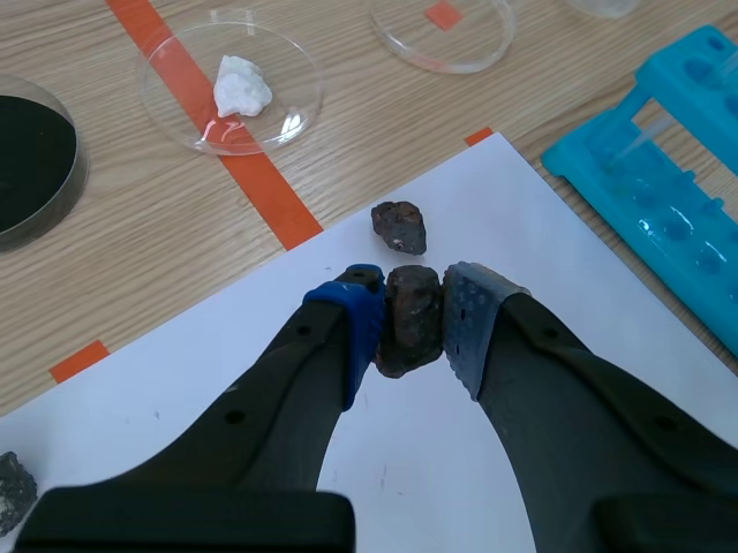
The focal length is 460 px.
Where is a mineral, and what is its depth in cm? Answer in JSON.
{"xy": [412, 336], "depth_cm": 14.6}
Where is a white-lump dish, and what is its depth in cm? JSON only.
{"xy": [278, 115], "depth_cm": 23.2}
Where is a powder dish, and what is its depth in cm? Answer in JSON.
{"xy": [23, 161], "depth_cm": 19.5}
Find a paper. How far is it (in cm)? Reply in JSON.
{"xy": [151, 403], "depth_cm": 16.9}
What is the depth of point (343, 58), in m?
0.26
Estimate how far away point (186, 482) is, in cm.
6.6
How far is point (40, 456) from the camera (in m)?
0.16
